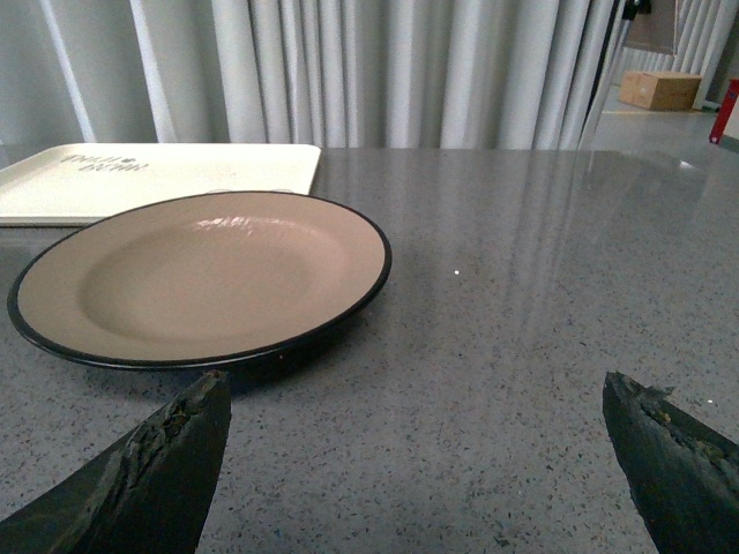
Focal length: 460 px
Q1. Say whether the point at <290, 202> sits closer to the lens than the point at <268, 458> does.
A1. nope

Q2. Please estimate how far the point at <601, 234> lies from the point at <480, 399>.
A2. 28.0 cm

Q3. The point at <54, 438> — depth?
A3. 22.8 cm

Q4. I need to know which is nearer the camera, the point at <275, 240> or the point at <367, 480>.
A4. the point at <367, 480>

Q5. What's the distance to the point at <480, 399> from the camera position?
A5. 25.3 cm

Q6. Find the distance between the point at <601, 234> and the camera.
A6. 44.9 cm

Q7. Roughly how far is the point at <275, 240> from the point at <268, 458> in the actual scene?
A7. 18.6 cm

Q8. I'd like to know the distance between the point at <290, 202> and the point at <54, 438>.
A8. 22.8 cm

